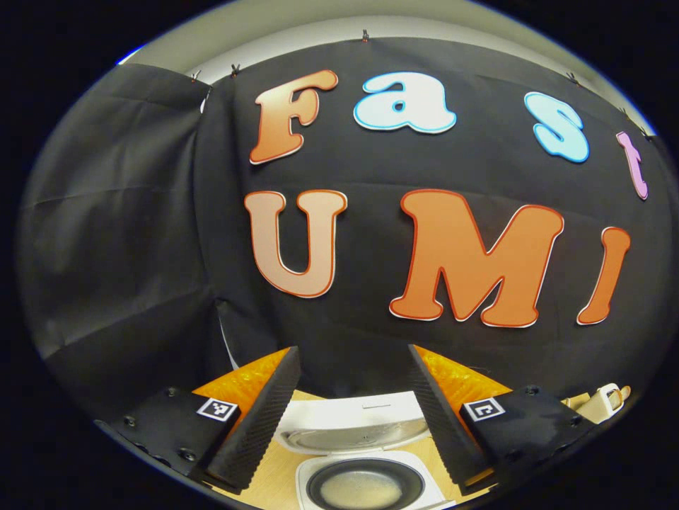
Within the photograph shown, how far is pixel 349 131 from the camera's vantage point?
1.453ft

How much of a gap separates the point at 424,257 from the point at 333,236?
0.660ft

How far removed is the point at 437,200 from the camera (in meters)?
0.393

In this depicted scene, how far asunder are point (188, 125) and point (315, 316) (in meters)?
0.893

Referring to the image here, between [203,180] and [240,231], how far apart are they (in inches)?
10.26

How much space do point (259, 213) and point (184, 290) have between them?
388 mm

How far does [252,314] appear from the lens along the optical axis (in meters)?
0.724

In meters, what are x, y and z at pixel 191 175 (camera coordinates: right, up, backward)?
(-0.528, 0.320, -0.627)

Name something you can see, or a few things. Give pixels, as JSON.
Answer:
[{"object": "dark inner pot", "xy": [361, 485]}, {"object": "raised lid", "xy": [357, 421]}]

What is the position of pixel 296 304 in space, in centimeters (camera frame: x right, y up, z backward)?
(-11.7, -15.1, -59.2)

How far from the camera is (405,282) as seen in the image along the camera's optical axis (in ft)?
1.470

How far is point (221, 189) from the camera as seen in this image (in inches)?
25.19

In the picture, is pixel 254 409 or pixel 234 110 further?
pixel 234 110

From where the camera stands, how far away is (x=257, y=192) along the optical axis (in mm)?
574

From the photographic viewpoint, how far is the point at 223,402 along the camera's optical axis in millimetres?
66

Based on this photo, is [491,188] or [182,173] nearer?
[491,188]

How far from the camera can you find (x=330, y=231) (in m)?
0.494

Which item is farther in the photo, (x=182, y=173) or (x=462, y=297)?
(x=182, y=173)
